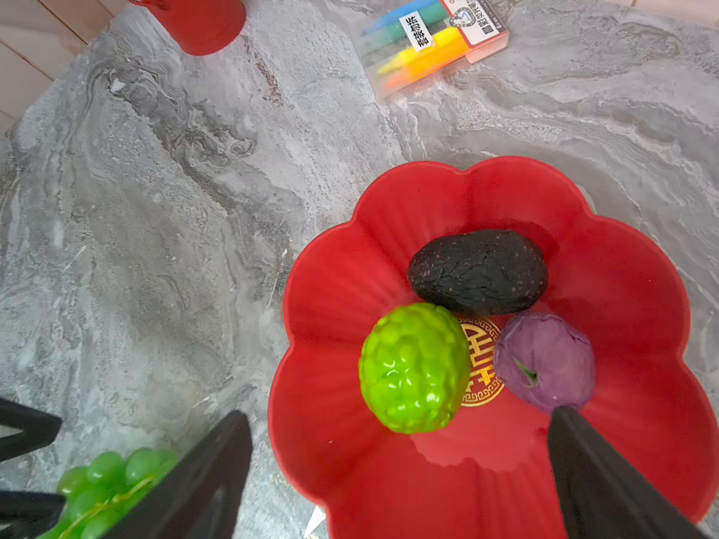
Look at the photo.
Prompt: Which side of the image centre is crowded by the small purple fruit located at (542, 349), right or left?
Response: Right.

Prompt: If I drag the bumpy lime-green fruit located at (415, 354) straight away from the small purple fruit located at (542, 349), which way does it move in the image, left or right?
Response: Left.

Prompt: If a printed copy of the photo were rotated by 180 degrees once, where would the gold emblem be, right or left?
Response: Left.

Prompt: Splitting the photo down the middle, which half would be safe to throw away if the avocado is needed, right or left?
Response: Left.

